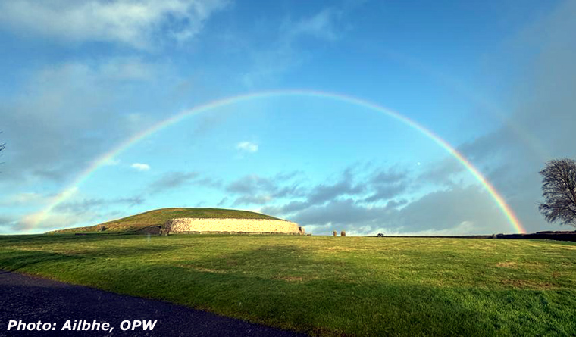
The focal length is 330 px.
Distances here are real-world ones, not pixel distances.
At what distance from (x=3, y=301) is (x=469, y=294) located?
23615 mm

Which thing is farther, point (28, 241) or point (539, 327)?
point (28, 241)

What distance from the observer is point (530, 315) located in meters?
12.7

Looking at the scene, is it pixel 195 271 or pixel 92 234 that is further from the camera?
pixel 92 234

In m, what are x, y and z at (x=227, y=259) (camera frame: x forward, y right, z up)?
(27.97, -5.18, -7.82)

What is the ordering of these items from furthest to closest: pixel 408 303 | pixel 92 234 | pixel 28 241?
pixel 92 234 > pixel 28 241 > pixel 408 303

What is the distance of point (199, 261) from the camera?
26906mm

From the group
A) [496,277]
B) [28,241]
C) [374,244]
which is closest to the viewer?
[496,277]

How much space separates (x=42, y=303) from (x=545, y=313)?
23.1 metres

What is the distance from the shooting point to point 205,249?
35625 millimetres

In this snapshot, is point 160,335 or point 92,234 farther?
point 92,234

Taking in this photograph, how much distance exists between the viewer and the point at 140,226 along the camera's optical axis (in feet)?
257

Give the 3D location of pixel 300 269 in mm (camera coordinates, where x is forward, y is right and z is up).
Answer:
(22469, 864, -6966)

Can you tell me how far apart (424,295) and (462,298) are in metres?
1.56

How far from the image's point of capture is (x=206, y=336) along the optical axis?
11.8 meters

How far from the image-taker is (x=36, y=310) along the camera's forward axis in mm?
15422

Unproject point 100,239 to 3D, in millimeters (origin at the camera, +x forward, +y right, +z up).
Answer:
(51594, -29765, -11305)

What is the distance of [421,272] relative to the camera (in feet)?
66.9

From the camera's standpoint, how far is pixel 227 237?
186ft

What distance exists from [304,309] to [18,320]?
12.4 m

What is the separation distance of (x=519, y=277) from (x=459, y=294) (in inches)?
236

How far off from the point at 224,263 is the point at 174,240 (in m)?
26.2

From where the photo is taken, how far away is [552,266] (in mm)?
21453
